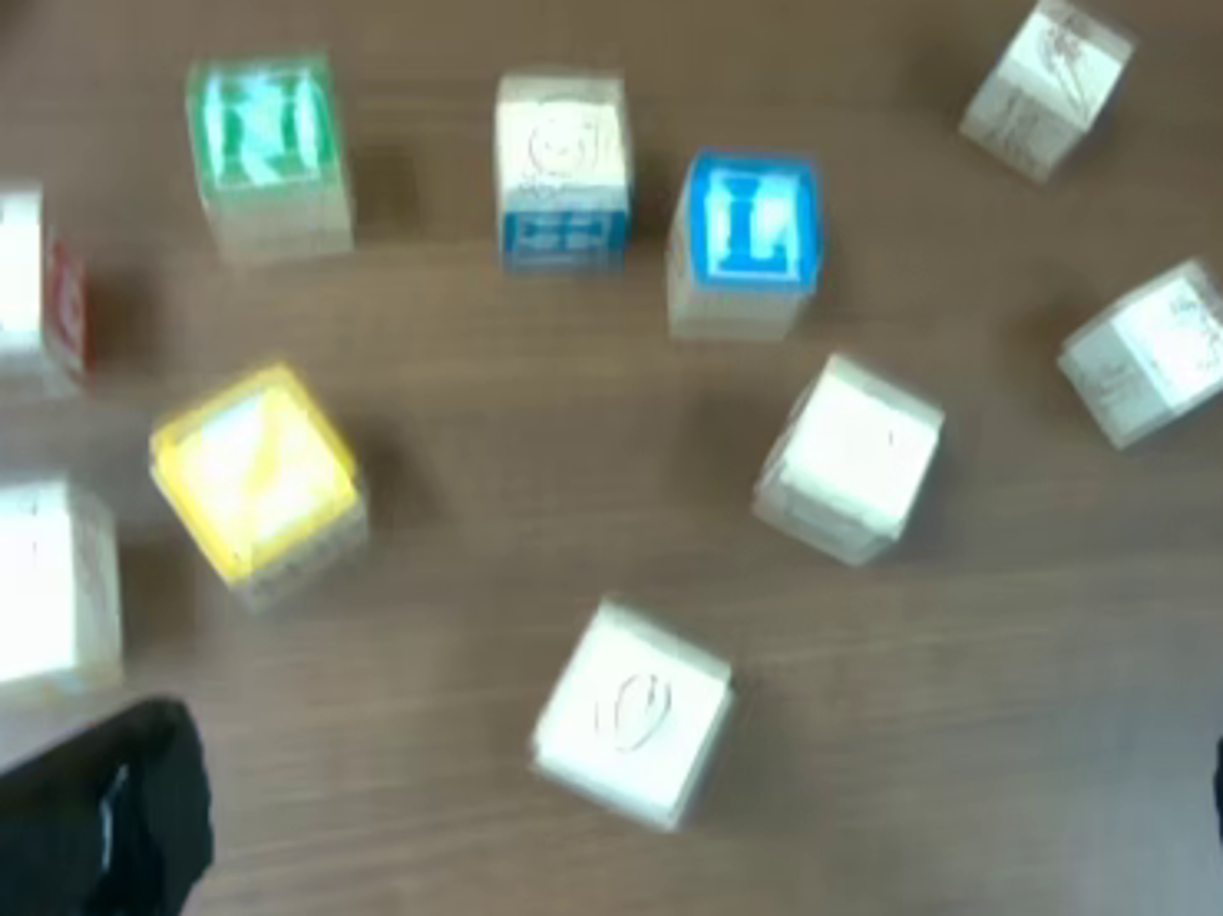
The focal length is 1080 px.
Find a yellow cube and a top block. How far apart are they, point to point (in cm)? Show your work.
Yellow cube: at (249, 454), depth ≈ 21.1 cm
Top block: at (566, 166), depth ≈ 25.2 cm
Gap in the image plane ≈ 8.6 cm
Depth gap = 25.2 − 21.1 = 4.1 cm
Distance = √(gap in the image plane² + depth gap²) = √(8.6² + 4.1²) = 9.5 cm
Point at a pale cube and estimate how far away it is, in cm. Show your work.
Position in the image: (639, 706)
Edge pixels: (595, 799), (677, 637)
Apparent size = √((677 − 595)² + (799 − 637)²) = 182 px
True size ≈ 3.4 cm
Depth = focal length × true size / apparent size = 1080 × 3.4 / 182 = 20.2 cm
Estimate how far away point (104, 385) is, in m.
0.240
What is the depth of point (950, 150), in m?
0.318
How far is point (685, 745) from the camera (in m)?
0.210
